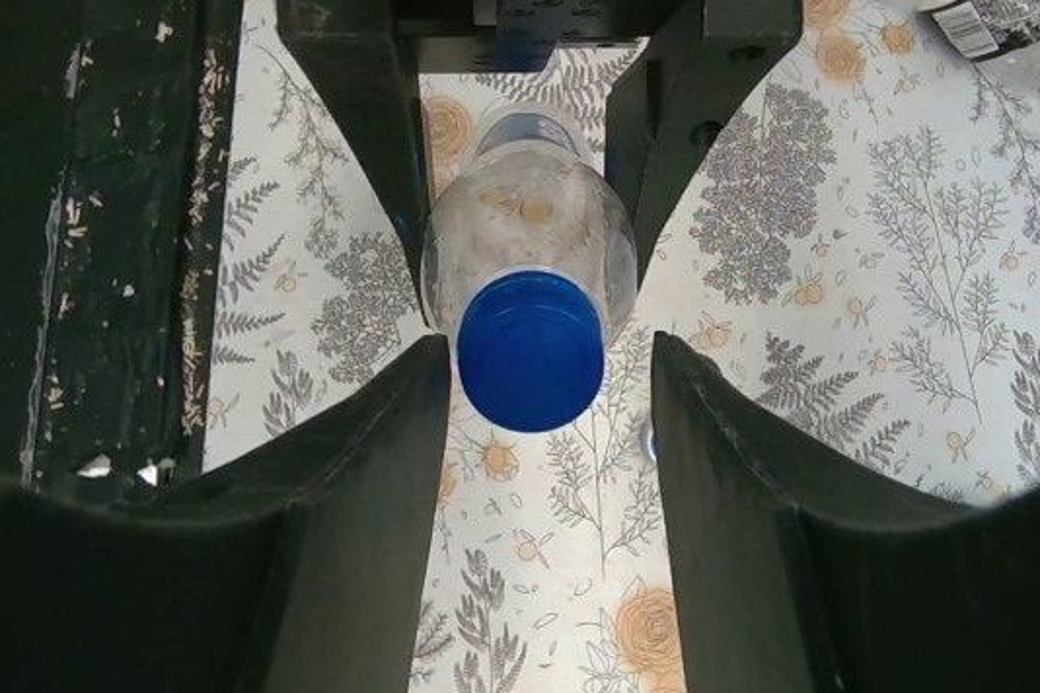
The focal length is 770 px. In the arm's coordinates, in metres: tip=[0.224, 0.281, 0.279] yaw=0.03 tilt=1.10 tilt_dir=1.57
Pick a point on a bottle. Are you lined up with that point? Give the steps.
Bottle: pixel (528, 250)
Where the gripper would land if lowered straight down: (550, 352)
Error right in the picture: about -0.003 m
Error up in the picture: about 0.026 m
Picture right, in the arm's axes = (cos(yaw), sin(yaw)) = (cos(0.03), sin(0.03)) = (1.000, 0.030)
Picture up, in the arm's axes = (-sin(yaw), cos(yaw)) = (-0.030, 1.000)
Move = error right * picture right + error up * picture up = -0.003 * (1.000, 0.030) + 0.026 * (-0.030, 1.000) = (-0.004, 0.026) m
Goal = tip + move = (0.224, 0.281) + (-0.004, 0.026) = (0.220, 0.307) m
Distance to move = sqrt((-0.004)^2 + 0.026^2) = 0.026 m
Lined up (within 0.02 m)? 0.026 >= 0.02, so no
